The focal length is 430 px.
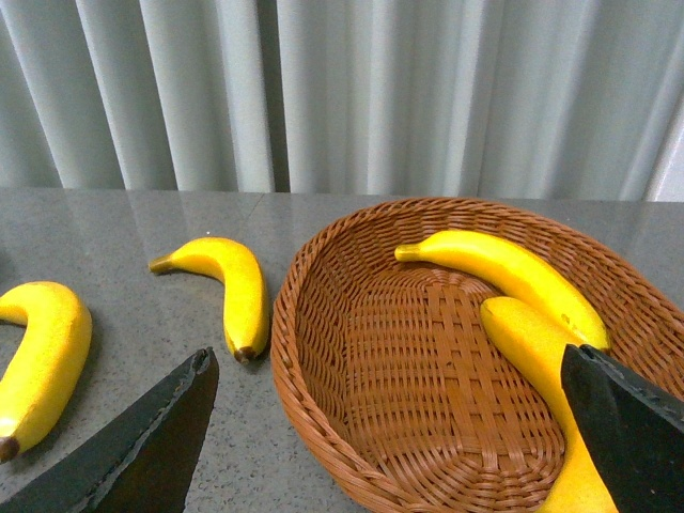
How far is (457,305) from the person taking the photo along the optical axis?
1.206ft

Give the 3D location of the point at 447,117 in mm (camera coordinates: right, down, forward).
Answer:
(150, -207, 607)

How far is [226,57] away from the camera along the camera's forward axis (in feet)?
1.86

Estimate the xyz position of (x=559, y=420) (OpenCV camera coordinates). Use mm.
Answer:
(132, 97, 257)

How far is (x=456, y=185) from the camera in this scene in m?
0.64

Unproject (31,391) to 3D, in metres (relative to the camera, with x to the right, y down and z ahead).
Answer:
(-0.191, 0.080, 0.259)

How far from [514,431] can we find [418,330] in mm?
104

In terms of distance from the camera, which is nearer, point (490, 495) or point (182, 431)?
point (182, 431)

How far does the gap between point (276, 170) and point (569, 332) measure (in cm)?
48.7

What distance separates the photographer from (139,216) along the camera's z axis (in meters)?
0.56

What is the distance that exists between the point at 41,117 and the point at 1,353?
432 millimetres

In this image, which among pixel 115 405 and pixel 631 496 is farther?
pixel 115 405

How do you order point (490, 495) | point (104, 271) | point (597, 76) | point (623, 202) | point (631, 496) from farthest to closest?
point (623, 202)
point (597, 76)
point (104, 271)
point (490, 495)
point (631, 496)

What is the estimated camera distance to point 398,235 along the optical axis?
0.42m

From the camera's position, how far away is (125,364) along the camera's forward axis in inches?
12.67

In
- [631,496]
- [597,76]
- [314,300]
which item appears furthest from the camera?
[597,76]

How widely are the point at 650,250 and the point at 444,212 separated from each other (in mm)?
256

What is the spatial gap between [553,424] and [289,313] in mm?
178

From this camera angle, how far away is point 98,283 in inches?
16.55

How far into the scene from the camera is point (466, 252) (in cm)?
38.4

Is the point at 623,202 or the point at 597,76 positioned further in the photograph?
the point at 623,202

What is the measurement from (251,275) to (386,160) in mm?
332

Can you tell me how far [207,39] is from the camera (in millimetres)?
575
